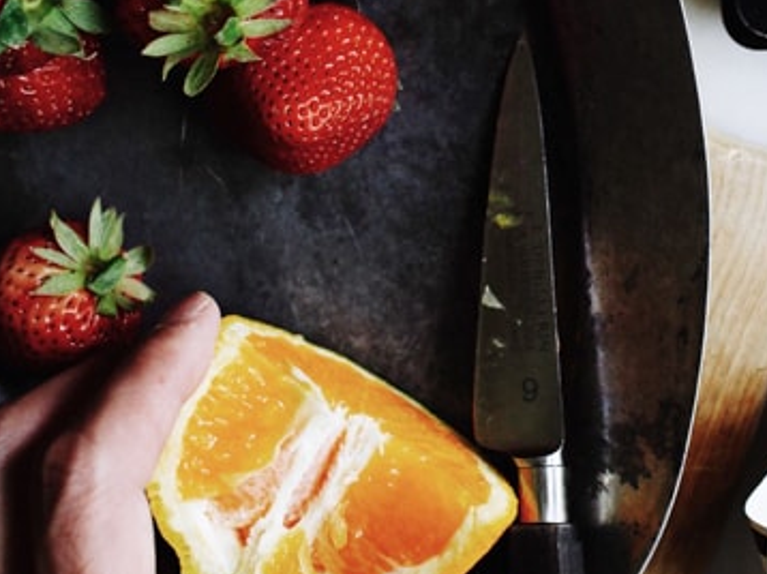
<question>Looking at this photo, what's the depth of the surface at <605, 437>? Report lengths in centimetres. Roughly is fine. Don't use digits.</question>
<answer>fifty-seven centimetres</answer>
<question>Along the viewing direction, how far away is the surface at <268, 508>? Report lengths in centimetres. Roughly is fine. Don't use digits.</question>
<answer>fifty-six centimetres</answer>
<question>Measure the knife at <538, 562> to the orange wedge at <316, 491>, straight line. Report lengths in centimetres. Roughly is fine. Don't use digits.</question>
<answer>five centimetres</answer>
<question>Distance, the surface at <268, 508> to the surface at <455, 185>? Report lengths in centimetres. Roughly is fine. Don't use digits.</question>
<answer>eight centimetres</answer>
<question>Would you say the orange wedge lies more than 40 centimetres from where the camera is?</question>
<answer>yes</answer>
